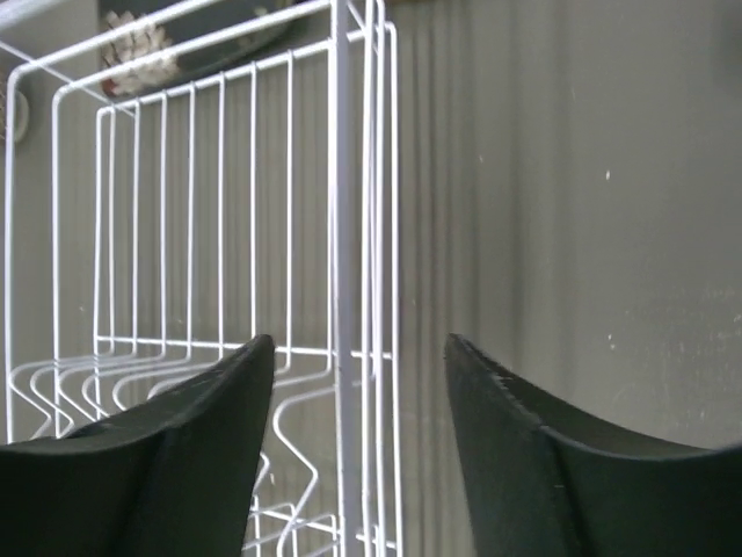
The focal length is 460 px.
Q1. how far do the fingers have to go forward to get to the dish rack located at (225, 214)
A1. 179 mm

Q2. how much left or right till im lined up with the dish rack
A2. Left 105 mm

